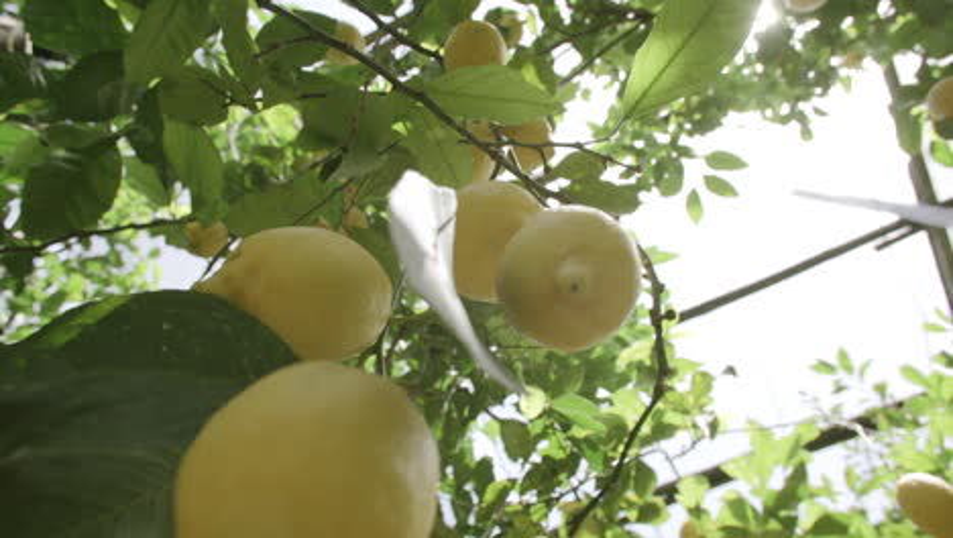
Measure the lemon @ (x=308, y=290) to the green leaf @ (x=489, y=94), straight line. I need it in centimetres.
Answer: 19.2 cm
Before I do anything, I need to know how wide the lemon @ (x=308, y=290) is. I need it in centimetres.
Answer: 5.9 cm
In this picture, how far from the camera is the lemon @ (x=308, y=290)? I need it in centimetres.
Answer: 43.3 cm
